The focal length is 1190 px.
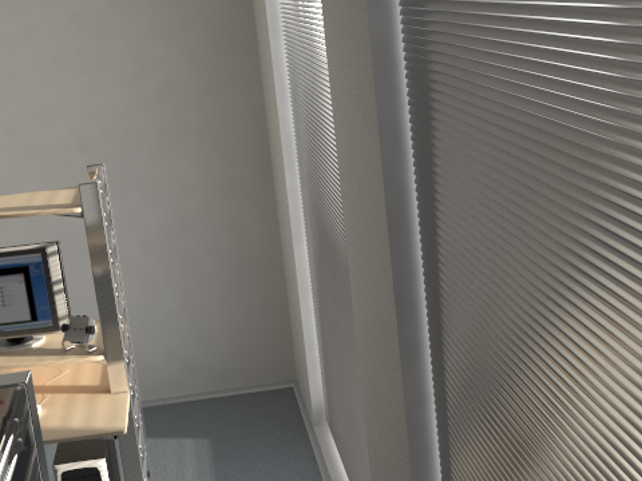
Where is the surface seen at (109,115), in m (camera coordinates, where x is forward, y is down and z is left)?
(6.19, -0.66, 1.11)

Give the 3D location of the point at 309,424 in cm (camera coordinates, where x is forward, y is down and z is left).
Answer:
(595, 93, 6)

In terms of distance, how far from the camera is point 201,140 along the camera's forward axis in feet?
20.6

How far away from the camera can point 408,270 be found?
2808 mm

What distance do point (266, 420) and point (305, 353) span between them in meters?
0.58

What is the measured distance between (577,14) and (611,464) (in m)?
0.60

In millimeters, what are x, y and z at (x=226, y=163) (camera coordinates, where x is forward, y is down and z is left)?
(6322, -410, 504)

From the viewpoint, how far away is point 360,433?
4.42m

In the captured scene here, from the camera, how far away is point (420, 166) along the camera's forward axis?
104 inches

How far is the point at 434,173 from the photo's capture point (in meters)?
2.53

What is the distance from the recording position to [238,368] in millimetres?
6567

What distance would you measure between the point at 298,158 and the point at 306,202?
235 mm

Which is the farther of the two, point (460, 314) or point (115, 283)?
point (115, 283)

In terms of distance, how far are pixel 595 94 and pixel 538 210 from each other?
34cm

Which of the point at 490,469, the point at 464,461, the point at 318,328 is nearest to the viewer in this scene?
the point at 490,469

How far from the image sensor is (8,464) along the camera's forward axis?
2037mm

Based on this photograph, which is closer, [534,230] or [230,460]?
[534,230]

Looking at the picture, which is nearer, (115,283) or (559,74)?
(559,74)

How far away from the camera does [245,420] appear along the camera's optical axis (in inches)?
243

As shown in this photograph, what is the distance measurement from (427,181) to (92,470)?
2298mm

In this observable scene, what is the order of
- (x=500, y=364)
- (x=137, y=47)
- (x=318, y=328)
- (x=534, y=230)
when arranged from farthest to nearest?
(x=137, y=47) → (x=318, y=328) → (x=500, y=364) → (x=534, y=230)

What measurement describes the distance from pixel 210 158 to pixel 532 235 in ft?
15.0

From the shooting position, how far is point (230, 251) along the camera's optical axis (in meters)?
6.43
